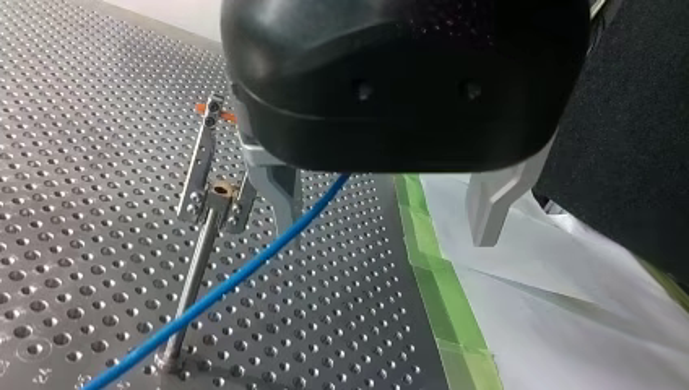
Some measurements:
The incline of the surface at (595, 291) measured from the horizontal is 4°.
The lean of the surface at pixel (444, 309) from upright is 90°.
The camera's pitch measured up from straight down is 62°.
